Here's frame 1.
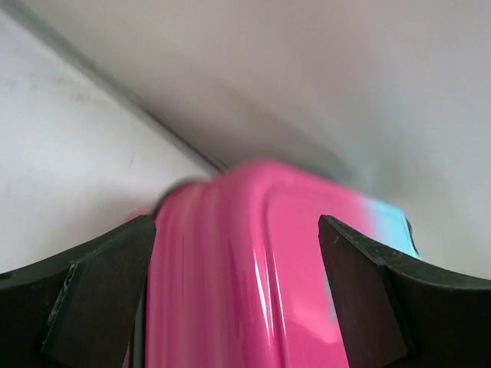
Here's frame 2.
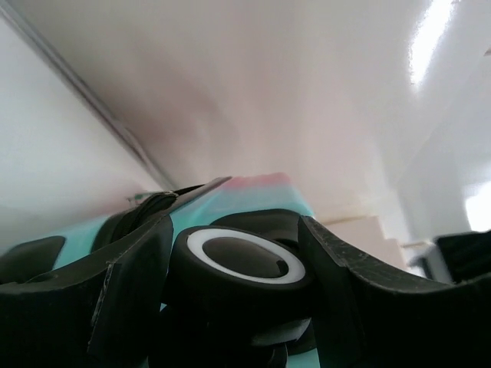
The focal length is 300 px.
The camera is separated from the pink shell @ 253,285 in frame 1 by 176 mm.
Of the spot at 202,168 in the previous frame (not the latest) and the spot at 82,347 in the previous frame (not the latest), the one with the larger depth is the spot at 202,168 in the previous frame (not the latest).
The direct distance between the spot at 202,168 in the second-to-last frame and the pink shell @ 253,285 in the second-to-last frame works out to 325 mm.
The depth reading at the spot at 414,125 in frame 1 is 381 mm.
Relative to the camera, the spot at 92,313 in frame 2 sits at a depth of 71 mm.
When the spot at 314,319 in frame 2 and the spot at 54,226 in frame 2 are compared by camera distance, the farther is the spot at 54,226 in frame 2.
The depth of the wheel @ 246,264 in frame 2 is 115 mm.
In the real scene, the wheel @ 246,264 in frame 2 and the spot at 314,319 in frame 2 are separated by 32 mm, point to point.
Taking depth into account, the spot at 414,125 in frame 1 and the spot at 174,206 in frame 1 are 321 mm apart.
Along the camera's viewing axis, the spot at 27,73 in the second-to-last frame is 327 mm out.
